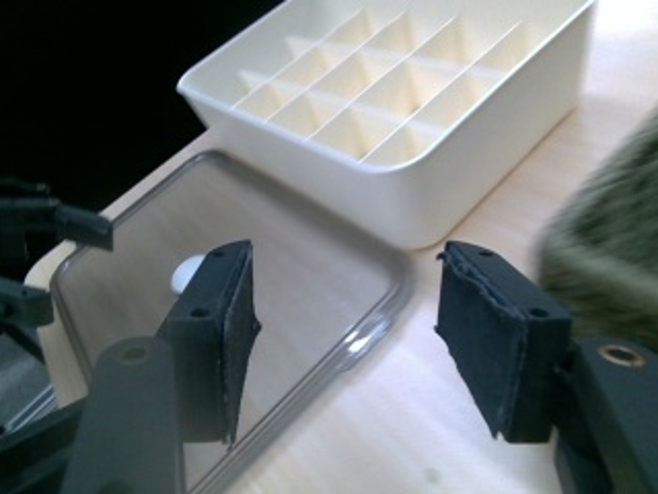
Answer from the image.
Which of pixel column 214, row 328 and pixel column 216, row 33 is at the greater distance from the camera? Pixel column 216, row 33
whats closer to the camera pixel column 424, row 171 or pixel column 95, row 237 Pixel column 424, row 171
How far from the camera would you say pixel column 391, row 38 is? About 404 millimetres
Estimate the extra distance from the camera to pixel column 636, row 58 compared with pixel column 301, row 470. About 115 millimetres
